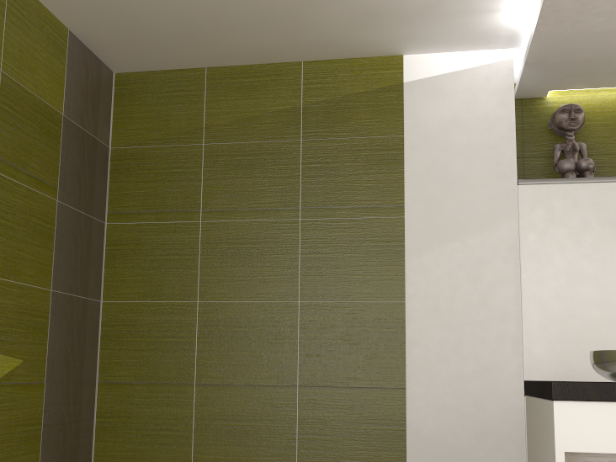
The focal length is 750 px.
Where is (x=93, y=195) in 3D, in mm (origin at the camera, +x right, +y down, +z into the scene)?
(-1095, -180, 3790)

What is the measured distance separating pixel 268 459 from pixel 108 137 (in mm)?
1875

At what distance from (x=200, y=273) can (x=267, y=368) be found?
23.3 inches

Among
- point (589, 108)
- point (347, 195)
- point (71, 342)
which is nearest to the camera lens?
point (71, 342)

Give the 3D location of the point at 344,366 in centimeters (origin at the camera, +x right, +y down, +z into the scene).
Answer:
(18, 65, 359)

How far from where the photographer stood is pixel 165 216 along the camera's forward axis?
3.88 meters

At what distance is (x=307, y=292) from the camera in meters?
3.68

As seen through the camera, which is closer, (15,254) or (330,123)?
(15,254)

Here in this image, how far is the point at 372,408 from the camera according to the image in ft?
11.6

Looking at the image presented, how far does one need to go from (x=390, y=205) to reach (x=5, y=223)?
5.84 ft

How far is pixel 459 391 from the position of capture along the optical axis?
3483 mm

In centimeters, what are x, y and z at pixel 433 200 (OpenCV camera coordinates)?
(61, -15, 368)

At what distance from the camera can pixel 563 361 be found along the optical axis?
11.3 feet

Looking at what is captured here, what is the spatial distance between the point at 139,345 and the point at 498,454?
1.82 m

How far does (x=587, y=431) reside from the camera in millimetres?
2115

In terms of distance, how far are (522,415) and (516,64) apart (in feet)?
5.87

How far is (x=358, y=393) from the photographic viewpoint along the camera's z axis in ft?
11.7

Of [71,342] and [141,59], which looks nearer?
[71,342]

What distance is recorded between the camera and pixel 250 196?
3.83 meters

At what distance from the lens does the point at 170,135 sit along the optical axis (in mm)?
3963

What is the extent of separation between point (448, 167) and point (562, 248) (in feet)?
2.17

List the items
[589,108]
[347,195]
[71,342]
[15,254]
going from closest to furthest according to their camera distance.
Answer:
[15,254] → [71,342] → [347,195] → [589,108]
